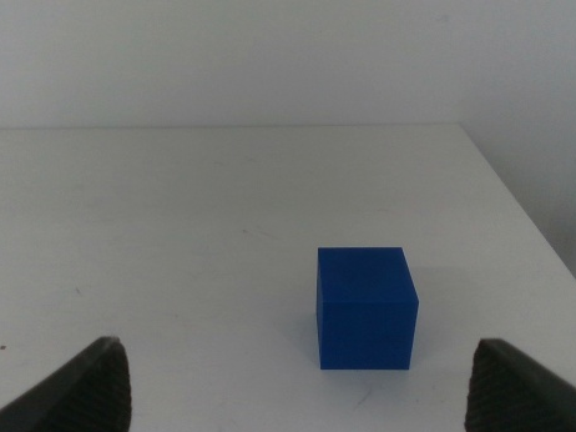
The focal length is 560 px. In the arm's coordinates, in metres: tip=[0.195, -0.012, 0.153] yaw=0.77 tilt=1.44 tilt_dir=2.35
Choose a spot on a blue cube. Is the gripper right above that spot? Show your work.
Blue cube: at (368, 307)
Where the gripper would land: below the picture
Error right in the picture ~ 0.042 m
Error up in the picture ~ 0.153 m
Picture right, in the arm's axes = (cos(yaw), sin(yaw)) = (cos(0.77), sin(0.77)) = (0.718, 0.696)
Picture up, in the arm's axes = (-sin(yaw), cos(yaw)) = (-0.696, 0.718)
Move = error right * picture right + error up * picture up = 0.042 * (0.718, 0.696) + 0.153 * (-0.696, 0.718) = (-0.076, 0.139) m
New position = tip + move = (0.195, -0.012) + (-0.076, 0.139) = (0.119, 0.127) m
Distance to move = sqrt((-0.076)**2 + 0.139**2) = 0.158 m
Lined up (within 0.02 m)? 0.158 >= 0.02, so no
